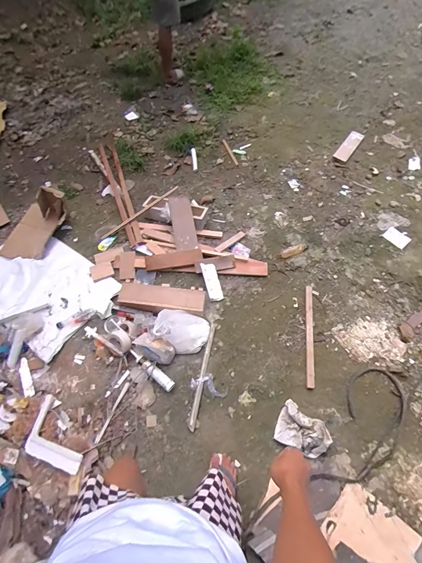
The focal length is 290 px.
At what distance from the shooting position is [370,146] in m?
2.357

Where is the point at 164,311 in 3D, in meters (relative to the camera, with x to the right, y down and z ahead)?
(-0.237, 0.153, 1.469)

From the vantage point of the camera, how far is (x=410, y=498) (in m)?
1.219

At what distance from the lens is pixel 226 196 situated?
7.130 ft

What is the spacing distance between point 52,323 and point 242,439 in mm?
1233

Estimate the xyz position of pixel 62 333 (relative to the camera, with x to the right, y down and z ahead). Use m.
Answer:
(-0.814, 0.287, 1.591)

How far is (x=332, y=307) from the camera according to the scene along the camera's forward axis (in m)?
1.668

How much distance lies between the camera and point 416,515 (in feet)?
3.913

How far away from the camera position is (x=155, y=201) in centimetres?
199.0

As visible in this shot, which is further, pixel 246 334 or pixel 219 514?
pixel 246 334

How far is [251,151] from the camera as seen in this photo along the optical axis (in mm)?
2453

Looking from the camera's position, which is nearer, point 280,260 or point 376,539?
point 376,539

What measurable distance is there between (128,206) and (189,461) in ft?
5.859

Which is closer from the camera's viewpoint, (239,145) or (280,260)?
(280,260)

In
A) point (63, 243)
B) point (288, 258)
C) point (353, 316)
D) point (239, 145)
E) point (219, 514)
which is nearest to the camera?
point (219, 514)

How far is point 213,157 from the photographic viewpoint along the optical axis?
2.422 metres

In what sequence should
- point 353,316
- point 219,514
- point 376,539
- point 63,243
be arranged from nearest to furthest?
point 219,514, point 376,539, point 353,316, point 63,243

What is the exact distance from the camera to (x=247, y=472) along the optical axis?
1.250 m

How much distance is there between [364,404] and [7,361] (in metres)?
1.919

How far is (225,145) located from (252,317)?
1.607 meters

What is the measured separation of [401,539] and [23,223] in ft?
9.194

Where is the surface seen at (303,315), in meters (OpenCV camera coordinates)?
(0.531, 0.192, 1.656)

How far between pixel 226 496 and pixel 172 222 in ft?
5.157
